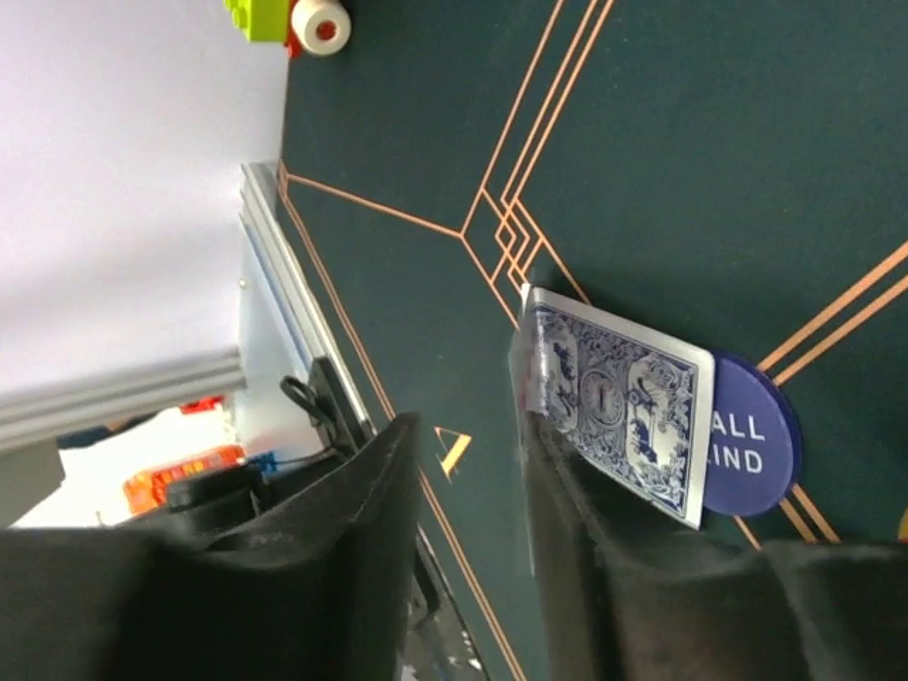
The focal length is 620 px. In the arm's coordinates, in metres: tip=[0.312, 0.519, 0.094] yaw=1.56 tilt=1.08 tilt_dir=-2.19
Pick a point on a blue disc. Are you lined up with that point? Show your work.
Blue disc: pixel (754, 457)
Spot straight below the gripper: (663, 400)
Gap right in the image: about 0.030 m
Gap up in the image: about -0.007 m
Image right, in the arm's axes = (cos(yaw), sin(yaw)) = (cos(1.56), sin(1.56)) = (0.011, 1.000)
Image up, in the arm's axes = (-sin(yaw), cos(yaw)) = (-1.000, 0.011)
Move = gap right * image right + gap up * image up = 0.030 * (0.011, 1.000) + (-0.007) * (-1.000, 0.011) = (0.007, 0.030) m
Goal = tip + move = (0.312, 0.519) + (0.007, 0.030) = (0.319, 0.549) m
Distance to move = sqrt(0.007^2 + 0.030^2) = 0.031 m
Lined up (within 0.02 m)? 0.031 >= 0.02, so no
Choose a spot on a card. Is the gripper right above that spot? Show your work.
Card: pixel (620, 386)
Spot straight below the gripper: (663, 400)
Gap right in the image: about -0.019 m
Gap up in the image: about -0.001 m
Image right, in the arm's axes = (cos(yaw), sin(yaw)) = (cos(1.56), sin(1.56)) = (0.011, 1.000)
Image up, in the arm's axes = (-sin(yaw), cos(yaw)) = (-1.000, 0.011)
Move = gap right * image right + gap up * image up = -0.019 * (0.011, 1.000) + (-0.001) * (-1.000, 0.011) = (0.001, -0.019) m
Goal = tip + move = (0.312, 0.519) + (0.001, -0.019) = (0.313, 0.500) m
Distance to move = sqrt(0.001^2 + (-0.019)^2) = 0.019 m
Lined up (within 0.02 m)? 0.019 < 0.02, so yes
